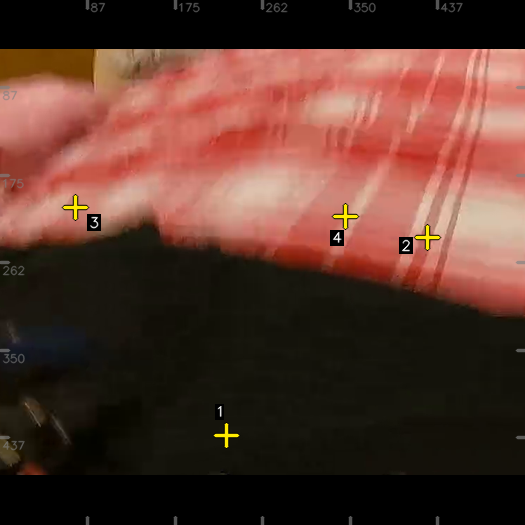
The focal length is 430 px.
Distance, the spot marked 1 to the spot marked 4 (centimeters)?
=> 15.9cm
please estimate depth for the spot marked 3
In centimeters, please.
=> 48.2cm
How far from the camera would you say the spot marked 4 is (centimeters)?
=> 26.7cm
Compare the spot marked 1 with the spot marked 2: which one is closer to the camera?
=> the spot marked 1
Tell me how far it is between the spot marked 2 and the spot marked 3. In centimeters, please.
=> 40.5cm
